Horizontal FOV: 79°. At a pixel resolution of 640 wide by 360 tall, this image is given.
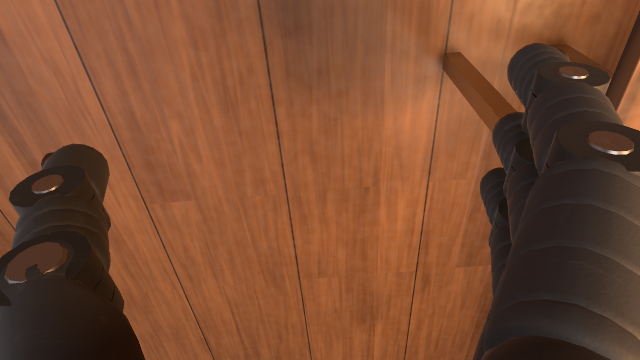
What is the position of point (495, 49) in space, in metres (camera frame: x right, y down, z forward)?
(0.532, -0.396, 1.190)

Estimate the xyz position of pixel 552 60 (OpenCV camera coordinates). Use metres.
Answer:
(0.062, -0.032, 0.105)

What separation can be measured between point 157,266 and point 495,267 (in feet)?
5.89

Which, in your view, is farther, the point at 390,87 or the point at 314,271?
the point at 314,271

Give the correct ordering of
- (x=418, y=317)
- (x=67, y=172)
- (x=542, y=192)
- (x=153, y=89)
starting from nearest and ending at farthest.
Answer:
1. (x=542, y=192)
2. (x=67, y=172)
3. (x=153, y=89)
4. (x=418, y=317)

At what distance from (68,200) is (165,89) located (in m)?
1.22

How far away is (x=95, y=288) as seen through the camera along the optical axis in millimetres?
88

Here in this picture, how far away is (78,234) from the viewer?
0.09 metres

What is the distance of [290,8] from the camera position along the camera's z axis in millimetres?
1091

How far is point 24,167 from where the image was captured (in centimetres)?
136.6

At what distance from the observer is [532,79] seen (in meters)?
0.10

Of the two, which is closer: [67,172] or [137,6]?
[67,172]

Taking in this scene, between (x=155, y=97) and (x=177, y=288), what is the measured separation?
3.146 feet

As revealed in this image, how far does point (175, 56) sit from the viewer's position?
1157 millimetres

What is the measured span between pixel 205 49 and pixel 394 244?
1.08 meters

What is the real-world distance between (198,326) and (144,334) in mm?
288

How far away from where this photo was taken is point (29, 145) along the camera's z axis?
131.4 cm

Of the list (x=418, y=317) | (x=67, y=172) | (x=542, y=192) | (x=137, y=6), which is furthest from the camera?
(x=418, y=317)

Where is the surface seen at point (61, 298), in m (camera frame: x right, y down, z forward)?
(-0.050, 0.023, 0.076)

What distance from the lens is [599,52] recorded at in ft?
3.97

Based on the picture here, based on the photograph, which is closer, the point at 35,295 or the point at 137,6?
the point at 35,295

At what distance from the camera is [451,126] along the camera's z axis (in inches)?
53.02

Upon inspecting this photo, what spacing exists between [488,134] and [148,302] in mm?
1656
